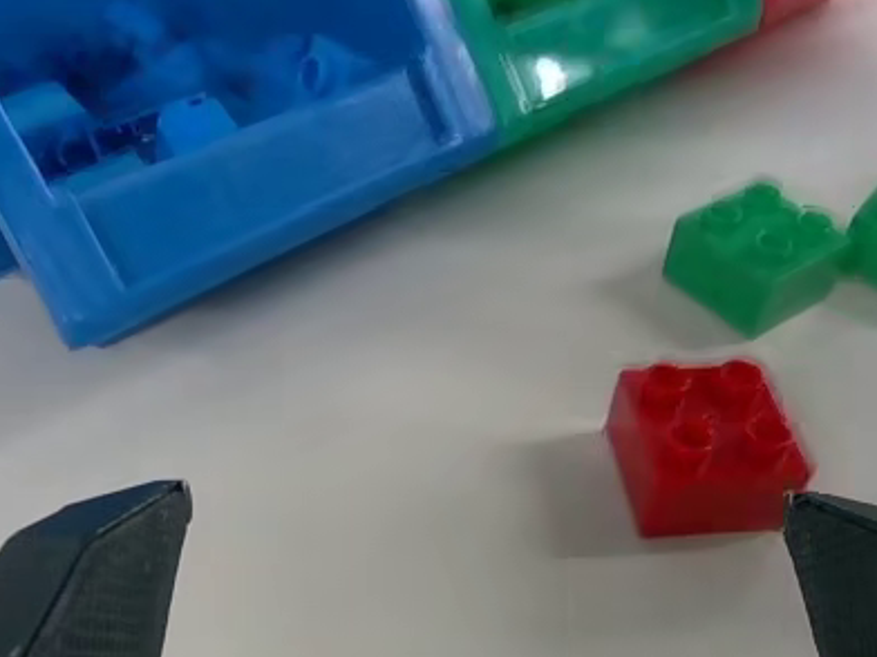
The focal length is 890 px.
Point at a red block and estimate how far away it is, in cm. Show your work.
Location: (708, 443)
Edges: (613, 453), (800, 442)
Apparent size = √((800 − 613)² + (453 − 442)²) = 187 px
Actual size ≈ 3.9 cm
Depth = focal length × actual size / apparent size = 890 × 3.9 / 187 = 18.6 cm
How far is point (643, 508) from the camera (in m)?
0.183
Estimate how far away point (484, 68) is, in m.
0.238
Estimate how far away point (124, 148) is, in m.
0.230
